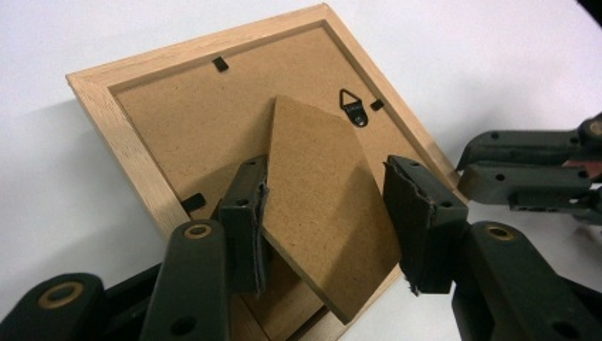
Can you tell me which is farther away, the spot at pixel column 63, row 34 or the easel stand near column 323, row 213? The spot at pixel column 63, row 34
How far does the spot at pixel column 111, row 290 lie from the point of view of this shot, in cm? Roughly 6.3 centimeters
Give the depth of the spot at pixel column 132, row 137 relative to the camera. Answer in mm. Roughly 99 millimeters
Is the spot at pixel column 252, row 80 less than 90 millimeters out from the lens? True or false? False
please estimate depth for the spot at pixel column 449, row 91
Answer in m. Roughly 0.215 meters
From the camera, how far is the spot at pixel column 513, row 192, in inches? Roughly 4.8 inches
